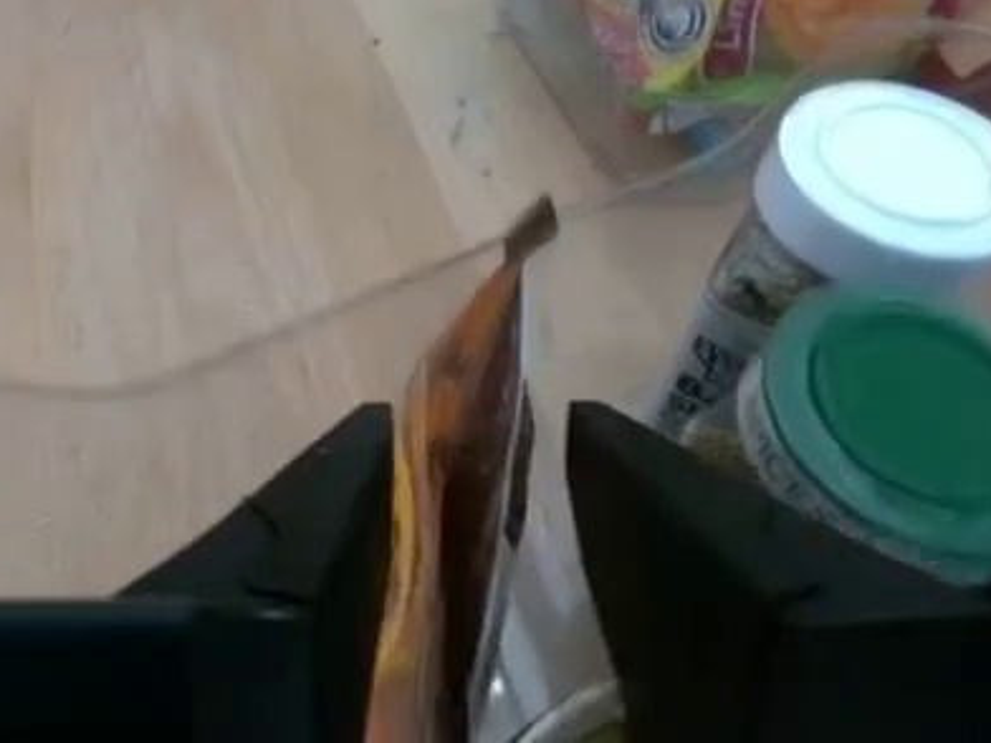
To bring the tool in line with the green-lidded jar at (x=913, y=430), nudge it right.
To point right at the white-lidded jar at (x=896, y=185), I need to shift 8 centimeters right and 2 centimeters up.
